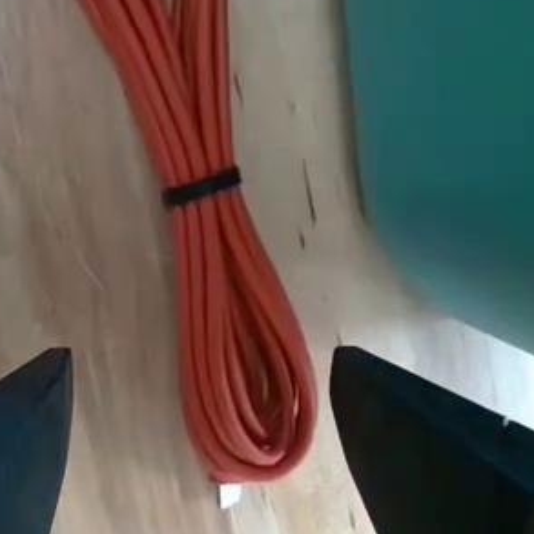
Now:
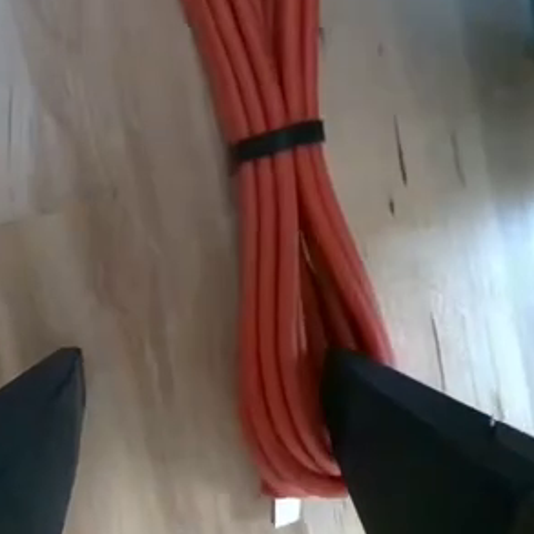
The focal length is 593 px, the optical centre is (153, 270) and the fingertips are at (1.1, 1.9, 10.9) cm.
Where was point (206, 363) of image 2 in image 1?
[141, 375]
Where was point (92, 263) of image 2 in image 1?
[41, 297]
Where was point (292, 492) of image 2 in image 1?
[231, 479]
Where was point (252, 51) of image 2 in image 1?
[176, 112]
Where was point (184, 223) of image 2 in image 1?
[121, 261]
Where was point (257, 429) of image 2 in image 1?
[197, 427]
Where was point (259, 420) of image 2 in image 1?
[198, 419]
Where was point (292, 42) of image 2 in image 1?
[208, 104]
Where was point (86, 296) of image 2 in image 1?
[36, 326]
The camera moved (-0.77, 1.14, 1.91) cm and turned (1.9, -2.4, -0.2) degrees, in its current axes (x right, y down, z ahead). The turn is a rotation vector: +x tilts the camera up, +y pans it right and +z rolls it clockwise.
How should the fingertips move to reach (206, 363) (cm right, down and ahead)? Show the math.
Match in image 1: (141, 375)
Lens distortion: small
Without the rotation = (141, 375) rotated by (-1.9, 2.4, 0.2) degrees = (165, 395)
Shift in x = 165 − 206 = -41 px
Pixels from centre = 165 − 153 = 12 px
Depth = (focal length × move right − pixels from centre × move ahead) / shift = (593 × (-0.77) − 12 × 1.91) / (-41) = (-456.61 − 22.92) / (-41) = -479.53 / (-41) = 11.7 cm
Right of the camera = (x − centre x) × depth / focal length = (206 − 153) × 11.7 / 593 = 1.0 cm
Down from the camera = (y − centre y) × depth / focal length = (363 − 270) × 11.7 / 593 = 1.8 cm
Offset = (right, down, depth) − fingertips = (1.0, 1.8, 11.7) − (1.1, 1.9, 10.9) = (-0.1, -0.1, 0.8) cm
Is that point where the fingertips would close? maybe
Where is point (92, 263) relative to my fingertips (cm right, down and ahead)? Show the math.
Match in image 1: (41, 297)
Lens distortion: small
Without the rotation = (41, 297) rotated by (-1.9, 2.4, 0.2) degrees = (66, 316)
Shift in y = 316 − 263 = 53 px
Pixels from centre = 316 − 270 = 46 px
Depth = (focal length × move down − pixels from centre × move ahead) / shift = (593 × 1.14 − 46 × 1.91) / 53 = (676.02 − 87.86) / 53 = 588.16 / 53 = 11.1 cm
Right of the camera = (x − centre x) × depth / focal length = (92 − 153) × 11.1 / 593 = -1.1 cm
Down from the camera = (y − centre y) × depth / focal length = (263 − 270) × 11.1 / 593 = -0.1 cm
Offset = (right, down, depth) − fingertips = (-1.1, -0.1, 11.1) − (1.1, 1.9, 10.9) = (-2.2, -2.0, 0.2) cm
Is that point where the fingertips would close? maybe
